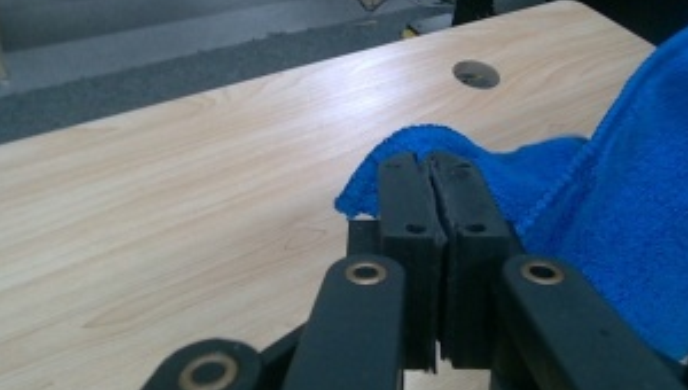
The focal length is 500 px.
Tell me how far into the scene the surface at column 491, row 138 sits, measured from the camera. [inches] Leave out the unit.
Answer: 17.1
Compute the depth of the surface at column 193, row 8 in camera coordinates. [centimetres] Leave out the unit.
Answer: 164.8
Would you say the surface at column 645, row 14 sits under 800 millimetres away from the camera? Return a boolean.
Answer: False
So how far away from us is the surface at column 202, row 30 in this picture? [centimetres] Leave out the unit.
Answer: 156.2
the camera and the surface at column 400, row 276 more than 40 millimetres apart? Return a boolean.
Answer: True
